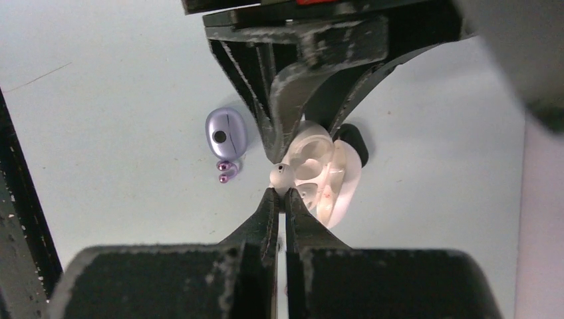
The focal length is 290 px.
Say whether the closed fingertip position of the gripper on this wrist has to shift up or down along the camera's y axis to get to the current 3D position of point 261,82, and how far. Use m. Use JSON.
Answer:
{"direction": "up", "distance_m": 0.055}

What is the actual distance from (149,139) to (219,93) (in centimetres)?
10.1

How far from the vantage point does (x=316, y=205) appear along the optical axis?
16.3 cm

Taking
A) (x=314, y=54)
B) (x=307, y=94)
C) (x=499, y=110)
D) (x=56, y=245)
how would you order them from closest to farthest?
(x=314, y=54)
(x=307, y=94)
(x=56, y=245)
(x=499, y=110)

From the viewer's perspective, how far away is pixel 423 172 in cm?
43.8

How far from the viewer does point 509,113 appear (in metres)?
0.45

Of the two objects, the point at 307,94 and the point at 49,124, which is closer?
the point at 307,94

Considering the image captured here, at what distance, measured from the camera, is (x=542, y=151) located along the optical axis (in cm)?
45.3

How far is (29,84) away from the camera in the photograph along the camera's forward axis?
1.001 feet

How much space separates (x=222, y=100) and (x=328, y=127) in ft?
0.74

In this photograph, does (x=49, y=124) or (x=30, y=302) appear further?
(x=30, y=302)

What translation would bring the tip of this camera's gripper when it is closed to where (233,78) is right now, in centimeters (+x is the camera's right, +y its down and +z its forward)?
(-2.7, -6.1, 0.2)

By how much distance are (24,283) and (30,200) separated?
10.2cm

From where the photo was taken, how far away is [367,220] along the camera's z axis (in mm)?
432

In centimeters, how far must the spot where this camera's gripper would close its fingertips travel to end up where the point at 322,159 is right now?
2.9

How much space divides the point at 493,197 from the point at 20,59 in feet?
2.23

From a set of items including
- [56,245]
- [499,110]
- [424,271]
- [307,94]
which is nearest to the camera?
[424,271]

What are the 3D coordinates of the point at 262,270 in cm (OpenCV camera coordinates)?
(-0.3, 1.7, 4.5)

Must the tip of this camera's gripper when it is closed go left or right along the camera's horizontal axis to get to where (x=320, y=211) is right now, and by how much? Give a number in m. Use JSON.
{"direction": "right", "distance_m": 0.021}

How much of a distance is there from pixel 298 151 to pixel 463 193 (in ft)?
1.39

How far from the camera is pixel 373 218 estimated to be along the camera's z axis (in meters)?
0.43

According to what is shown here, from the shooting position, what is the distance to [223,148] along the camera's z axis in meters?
0.34

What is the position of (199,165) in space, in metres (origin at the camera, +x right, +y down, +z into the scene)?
(-0.108, 0.006, 0.361)

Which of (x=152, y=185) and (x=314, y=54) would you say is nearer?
(x=314, y=54)

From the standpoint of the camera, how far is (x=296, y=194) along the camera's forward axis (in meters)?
0.13

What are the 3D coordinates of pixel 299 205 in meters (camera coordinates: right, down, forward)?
(0.006, 0.018, 0.114)

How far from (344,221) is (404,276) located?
0.41 metres
